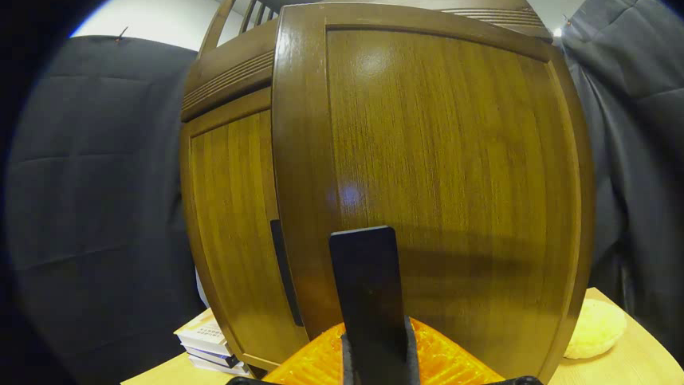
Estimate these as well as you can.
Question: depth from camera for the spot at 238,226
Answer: ~32.2 cm.

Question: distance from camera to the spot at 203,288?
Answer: ~37.1 cm.

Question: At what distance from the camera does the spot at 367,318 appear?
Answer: ~10.8 cm.

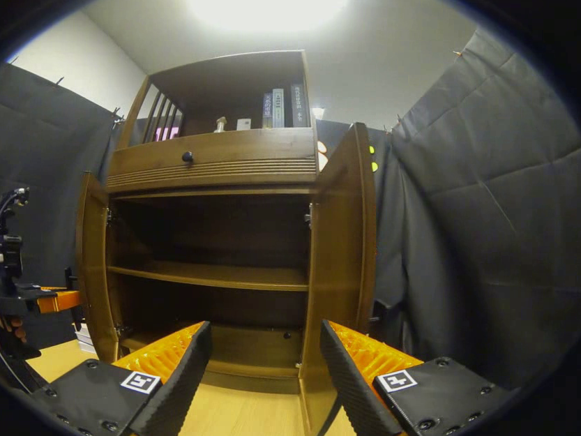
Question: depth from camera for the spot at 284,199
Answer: ~52.6 cm.

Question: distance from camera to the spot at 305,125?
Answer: ~59.5 cm.

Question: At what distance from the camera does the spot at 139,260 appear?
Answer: ~59.1 cm.

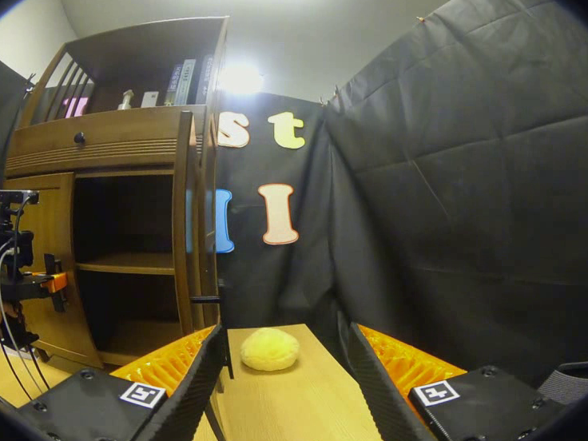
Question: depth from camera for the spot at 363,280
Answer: ~98.5 cm.

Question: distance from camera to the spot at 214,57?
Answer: ~53.8 cm.

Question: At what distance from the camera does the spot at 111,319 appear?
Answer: ~64.6 cm.

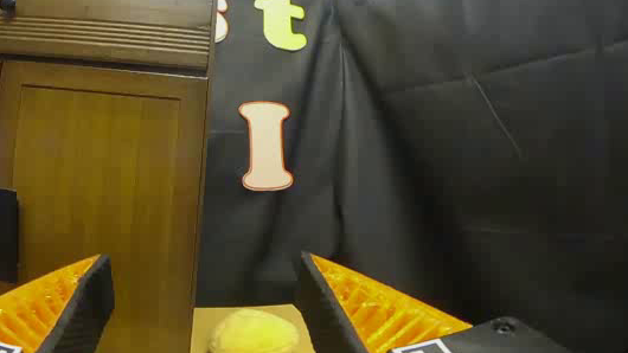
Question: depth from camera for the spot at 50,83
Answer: ~36.4 cm.

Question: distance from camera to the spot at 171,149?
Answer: ~43.4 cm.

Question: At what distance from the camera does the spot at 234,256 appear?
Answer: ~123.0 cm.

